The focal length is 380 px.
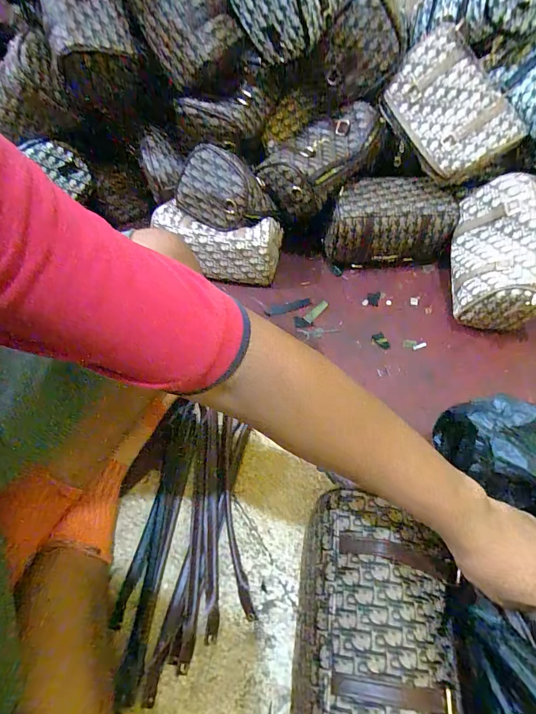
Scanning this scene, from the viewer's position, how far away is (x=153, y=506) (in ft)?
1.647

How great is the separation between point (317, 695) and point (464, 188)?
79.9 centimetres

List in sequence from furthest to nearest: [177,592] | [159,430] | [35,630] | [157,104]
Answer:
[157,104] > [159,430] > [177,592] > [35,630]

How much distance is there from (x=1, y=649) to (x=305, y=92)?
0.931 m

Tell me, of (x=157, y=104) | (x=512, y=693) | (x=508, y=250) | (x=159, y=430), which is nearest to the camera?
(x=512, y=693)

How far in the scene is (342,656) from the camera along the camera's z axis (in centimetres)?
31.7

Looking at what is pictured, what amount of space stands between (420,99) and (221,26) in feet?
1.136

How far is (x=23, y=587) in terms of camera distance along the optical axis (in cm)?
38.8

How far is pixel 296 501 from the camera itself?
510 millimetres

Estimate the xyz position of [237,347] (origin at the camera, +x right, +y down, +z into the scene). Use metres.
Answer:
(-0.021, -0.007, 0.262)

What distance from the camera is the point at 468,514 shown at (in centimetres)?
30.1

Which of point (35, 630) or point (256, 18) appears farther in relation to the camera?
point (256, 18)

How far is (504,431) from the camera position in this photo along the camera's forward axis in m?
0.403

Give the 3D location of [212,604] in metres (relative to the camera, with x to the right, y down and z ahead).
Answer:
(-0.065, 0.290, 0.441)

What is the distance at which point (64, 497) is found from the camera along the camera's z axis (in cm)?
44.1

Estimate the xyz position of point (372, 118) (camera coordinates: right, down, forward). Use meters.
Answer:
(0.190, -0.432, 0.683)

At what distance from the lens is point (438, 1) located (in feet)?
2.223

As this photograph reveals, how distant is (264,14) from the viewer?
0.609m

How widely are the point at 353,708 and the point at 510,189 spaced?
718 millimetres

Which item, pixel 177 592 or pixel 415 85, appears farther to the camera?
pixel 415 85

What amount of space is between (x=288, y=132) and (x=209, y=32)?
0.787 ft

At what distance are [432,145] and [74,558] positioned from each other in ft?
2.648

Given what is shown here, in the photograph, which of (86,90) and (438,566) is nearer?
(438,566)
